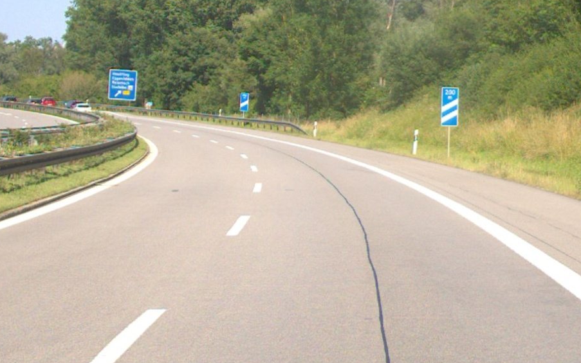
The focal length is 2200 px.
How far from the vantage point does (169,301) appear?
18.8 meters

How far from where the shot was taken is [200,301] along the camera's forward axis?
18698mm

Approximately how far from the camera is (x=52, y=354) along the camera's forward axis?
14.6 metres

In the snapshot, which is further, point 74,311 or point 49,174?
point 49,174

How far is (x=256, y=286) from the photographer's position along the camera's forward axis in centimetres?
2041

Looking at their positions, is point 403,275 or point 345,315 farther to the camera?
point 403,275

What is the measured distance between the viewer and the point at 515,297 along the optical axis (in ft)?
61.8

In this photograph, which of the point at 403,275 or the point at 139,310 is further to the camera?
the point at 403,275

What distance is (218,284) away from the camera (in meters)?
20.5

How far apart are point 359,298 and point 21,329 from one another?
3.44m

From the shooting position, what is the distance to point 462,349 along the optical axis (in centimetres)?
1473

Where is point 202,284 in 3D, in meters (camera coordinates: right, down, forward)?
(-0.81, 0.95, 20.47)

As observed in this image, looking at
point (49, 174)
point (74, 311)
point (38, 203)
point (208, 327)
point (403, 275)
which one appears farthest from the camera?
point (49, 174)

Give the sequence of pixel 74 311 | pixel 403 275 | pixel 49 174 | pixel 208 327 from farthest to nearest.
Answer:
pixel 49 174
pixel 403 275
pixel 74 311
pixel 208 327

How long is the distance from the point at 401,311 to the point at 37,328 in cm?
306

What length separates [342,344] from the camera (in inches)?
590

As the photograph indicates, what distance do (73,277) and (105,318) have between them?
14.6 ft

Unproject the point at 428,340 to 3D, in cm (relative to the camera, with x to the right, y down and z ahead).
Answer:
(96, 109, 1526)

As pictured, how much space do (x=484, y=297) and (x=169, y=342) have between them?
4.33 meters

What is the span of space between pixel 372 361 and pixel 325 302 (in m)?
4.40

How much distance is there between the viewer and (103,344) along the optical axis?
1520 cm

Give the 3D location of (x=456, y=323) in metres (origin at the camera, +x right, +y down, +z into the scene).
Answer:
(1.24, 1.06, 16.55)

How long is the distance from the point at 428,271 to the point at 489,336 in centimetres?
657
